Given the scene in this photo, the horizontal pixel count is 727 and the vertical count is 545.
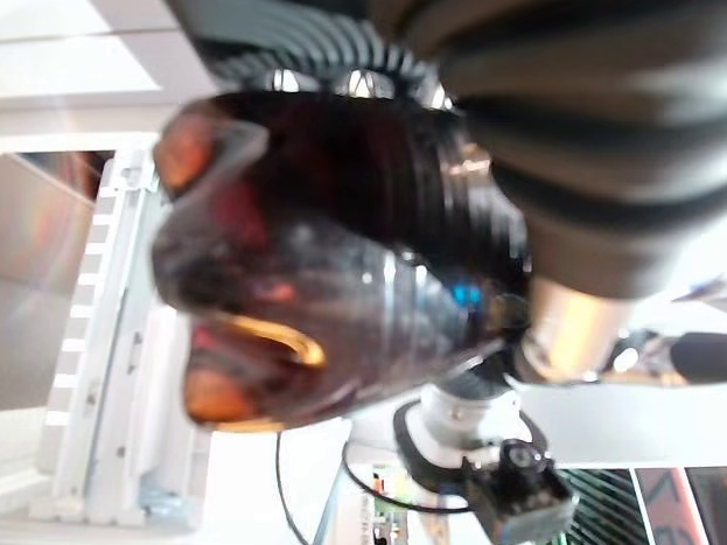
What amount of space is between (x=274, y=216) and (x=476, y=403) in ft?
0.495

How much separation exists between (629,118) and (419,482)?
0.660 ft

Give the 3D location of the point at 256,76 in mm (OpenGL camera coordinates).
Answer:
(-32, 59, -115)

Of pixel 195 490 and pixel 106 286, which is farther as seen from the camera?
pixel 106 286

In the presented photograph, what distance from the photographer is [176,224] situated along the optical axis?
0.091 meters

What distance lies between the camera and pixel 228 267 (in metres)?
0.087

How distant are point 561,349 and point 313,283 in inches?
3.47

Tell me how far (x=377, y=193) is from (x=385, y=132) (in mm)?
17

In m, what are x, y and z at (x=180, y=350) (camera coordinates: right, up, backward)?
(-0.162, -0.069, -0.325)

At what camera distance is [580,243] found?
0.081 meters

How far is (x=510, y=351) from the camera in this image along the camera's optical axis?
0.142 metres

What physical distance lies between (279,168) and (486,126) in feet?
0.166

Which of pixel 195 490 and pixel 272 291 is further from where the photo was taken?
pixel 195 490

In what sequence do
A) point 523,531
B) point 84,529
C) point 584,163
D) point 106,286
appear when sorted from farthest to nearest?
1. point 106,286
2. point 84,529
3. point 523,531
4. point 584,163

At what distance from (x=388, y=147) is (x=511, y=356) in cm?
9.7

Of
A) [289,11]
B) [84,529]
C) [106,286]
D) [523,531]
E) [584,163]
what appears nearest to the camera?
[584,163]

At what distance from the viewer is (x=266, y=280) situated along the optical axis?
0.086 meters

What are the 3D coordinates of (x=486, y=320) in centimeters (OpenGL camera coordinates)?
(3.7, -1.5, -11.1)

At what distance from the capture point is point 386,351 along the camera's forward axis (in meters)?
0.097

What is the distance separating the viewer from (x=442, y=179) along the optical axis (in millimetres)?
100

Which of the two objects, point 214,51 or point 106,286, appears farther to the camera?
point 106,286

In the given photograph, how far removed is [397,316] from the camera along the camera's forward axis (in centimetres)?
9.5

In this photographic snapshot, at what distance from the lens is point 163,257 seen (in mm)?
90
